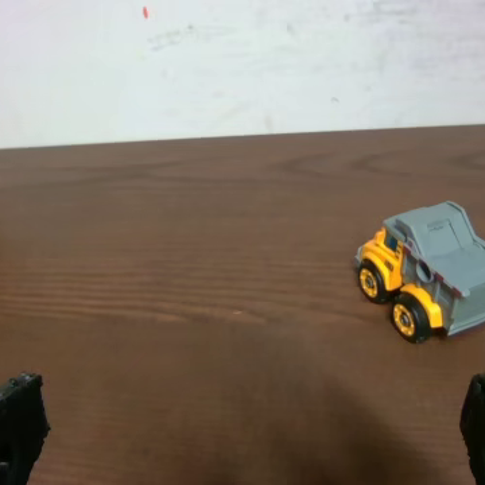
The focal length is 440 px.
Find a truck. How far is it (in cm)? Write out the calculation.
Location: (434, 271)
Endpoints: (383, 223), (483, 323)
Size in pixels = √((483 − 383)² + (323 − 223)²) = 141 px
True size ≈ 9.0 cm
Distance from the camera = focal length × true size ÷ size in pixels = 440 × 9.0 ÷ 141 = 28.1 cm
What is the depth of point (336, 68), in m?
0.54
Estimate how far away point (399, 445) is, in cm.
24.2
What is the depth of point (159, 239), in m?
0.43
